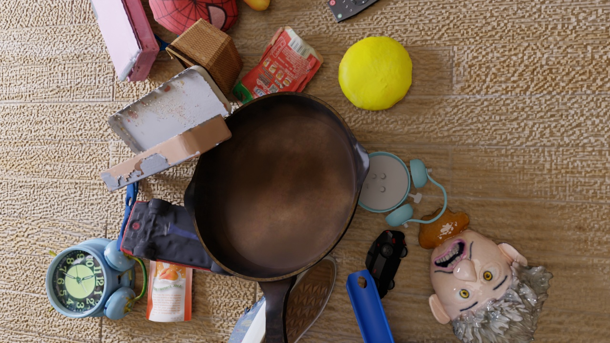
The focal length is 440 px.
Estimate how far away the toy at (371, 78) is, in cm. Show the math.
Edges: (338, 73), (412, 73)
Physical size ≈ 9.3 cm
Size in the image = 412 − 338 = 74 px
Depth = focal length × physical size ÷ size in the image = 440 × 9.3 ÷ 74 = 55.3 cm
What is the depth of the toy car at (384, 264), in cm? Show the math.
Edges: (403, 233), (379, 294)
Physical size ≈ 8.2 cm
Size in the image = √((403 − 379)² + (294 − 233)²) = 66 px
Depth = focal length × physical size ÷ size in the image = 440 × 8.2 ÷ 66 = 54.7 cm
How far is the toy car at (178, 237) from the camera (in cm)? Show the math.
Edges: (121, 250), (226, 272)
Physical size ≈ 14.6 cm
Size in the image = √((226 − 121)² + (272 − 250)²) = 107 px
Depth = focal length × physical size ÷ size in the image = 440 × 14.6 ÷ 107 = 60.0 cm
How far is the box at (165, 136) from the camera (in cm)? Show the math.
Edges: (100, 176), (227, 99)
Physical size ≈ 19.0 cm
Size in the image = √((227 − 100)² + (176 − 99)²) = 149 px
Depth = focal length × physical size ÷ size in the image = 440 × 19.0 ÷ 149 = 56.1 cm
